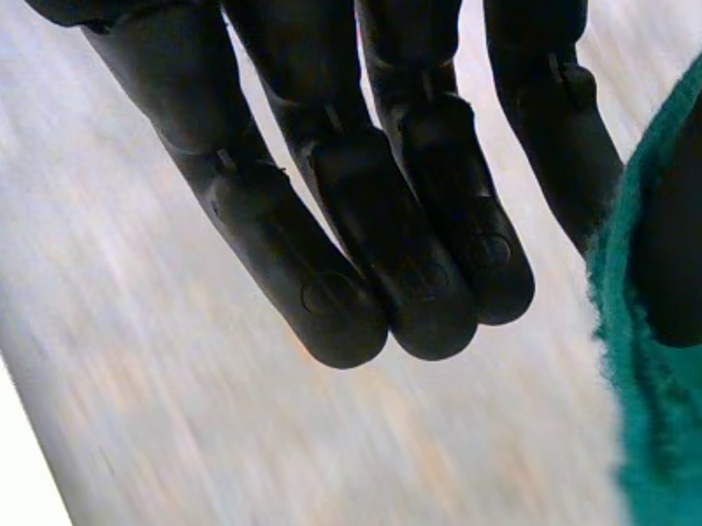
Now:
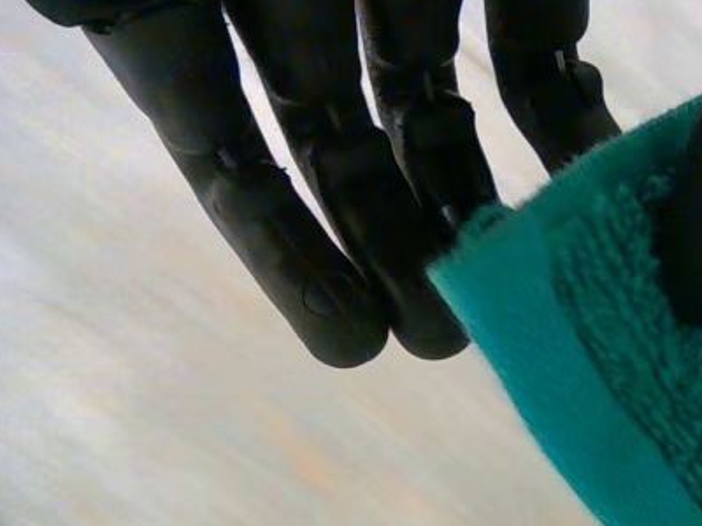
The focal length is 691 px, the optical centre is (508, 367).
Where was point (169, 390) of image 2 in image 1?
[182, 228]
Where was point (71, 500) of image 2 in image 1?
[73, 307]
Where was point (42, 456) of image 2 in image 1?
[56, 261]
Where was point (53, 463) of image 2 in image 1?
[64, 270]
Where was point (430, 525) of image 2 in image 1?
[390, 406]
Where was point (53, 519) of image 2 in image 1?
[54, 320]
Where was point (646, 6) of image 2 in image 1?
out of view
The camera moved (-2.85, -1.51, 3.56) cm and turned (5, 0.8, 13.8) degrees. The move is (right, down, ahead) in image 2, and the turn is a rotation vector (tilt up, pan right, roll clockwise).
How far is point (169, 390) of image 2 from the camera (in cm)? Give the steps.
In image 1: (182, 228)
Lens distortion: small
With the camera's turn undone = (182, 228) rotated by (-5, -0.8, -13.8) degrees = (157, 371)
Disparity in y = 371 - 390 = -19 px
Pixels from centre = 371 - 367 = 4 px
Depth = (focal length * move down - pixels from centre * move ahead) / disparity = (691 * (-1.51) - 4 * 3.56) / (-19) = (-1043.41 - 14.24) / (-19) = -1057.65 / (-19) = 55.7 cm
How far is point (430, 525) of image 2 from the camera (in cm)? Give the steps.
In image 1: (390, 406)
Lens distortion: small
With the camera's turn undone = (390, 406) rotated by (-5, -0.8, -13.8) degrees = (399, 495)
Disparity in x = 399 - 430 = -31 px
Pixels from centre = 399 - 508 = -109 px
Depth = (focal length * move right - pixels from centre * move ahead) / disparity = (691 * (-2.85) - (-109) * 3.56) / (-31) = (-1969.35 - (-388.04)) / (-31) = -1581.31 / (-31) = 51.0 cm
